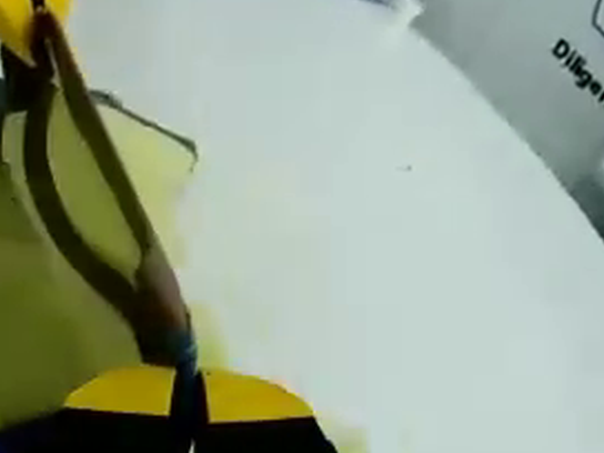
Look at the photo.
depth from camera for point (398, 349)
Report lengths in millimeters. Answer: 363 mm
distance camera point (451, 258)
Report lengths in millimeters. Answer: 489 mm
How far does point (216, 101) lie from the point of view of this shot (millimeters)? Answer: 434 mm
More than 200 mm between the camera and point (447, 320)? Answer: yes
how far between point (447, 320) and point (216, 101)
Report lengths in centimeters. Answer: 30.3 cm
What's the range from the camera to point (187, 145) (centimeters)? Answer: 36.9 cm
